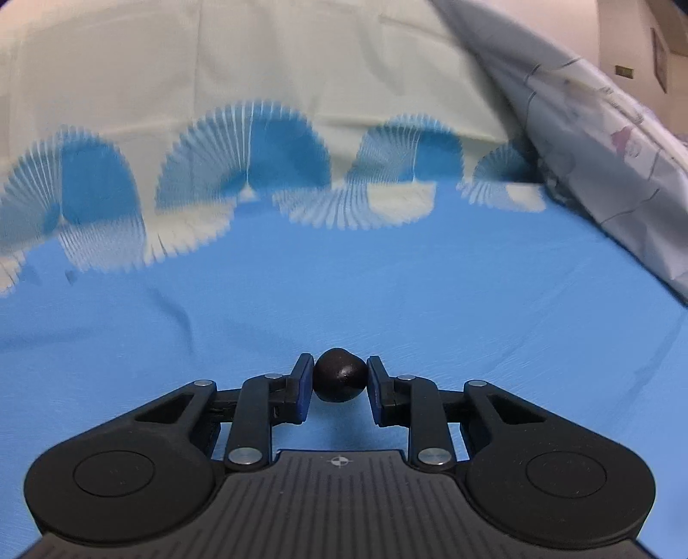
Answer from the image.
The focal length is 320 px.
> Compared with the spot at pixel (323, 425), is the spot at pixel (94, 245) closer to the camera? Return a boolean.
false
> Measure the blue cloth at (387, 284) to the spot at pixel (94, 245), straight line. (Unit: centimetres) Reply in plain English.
Close to 35.9 centimeters.
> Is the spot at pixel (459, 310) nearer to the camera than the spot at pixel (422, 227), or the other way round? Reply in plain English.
I'd say the spot at pixel (459, 310).
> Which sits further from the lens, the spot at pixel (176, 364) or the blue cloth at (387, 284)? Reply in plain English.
That's the blue cloth at (387, 284).
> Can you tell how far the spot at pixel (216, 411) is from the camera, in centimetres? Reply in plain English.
The camera is 8.5 centimeters from the spot at pixel (216, 411).
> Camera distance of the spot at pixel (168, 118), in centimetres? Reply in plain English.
The depth is 36.4 centimeters.
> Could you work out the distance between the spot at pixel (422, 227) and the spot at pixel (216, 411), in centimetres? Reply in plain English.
35.8 centimeters or so.
